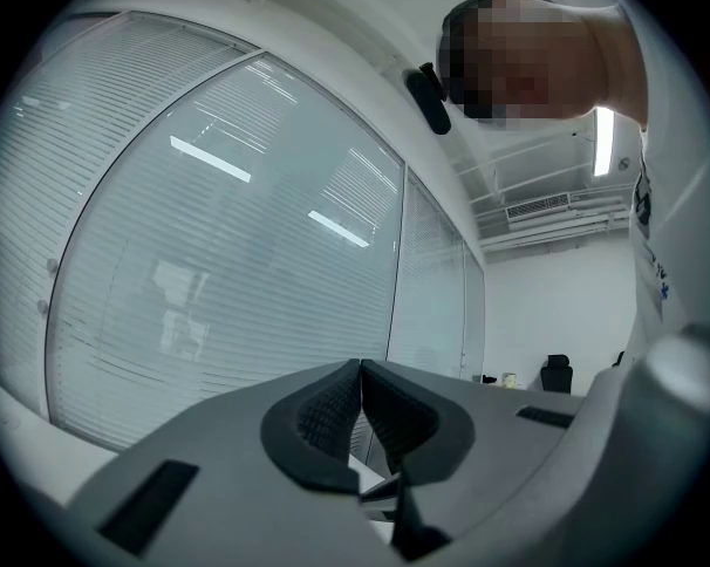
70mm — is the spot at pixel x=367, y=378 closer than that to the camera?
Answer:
No
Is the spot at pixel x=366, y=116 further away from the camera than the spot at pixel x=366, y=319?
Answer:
Yes
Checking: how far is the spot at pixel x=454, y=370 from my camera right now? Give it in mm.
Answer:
1164mm
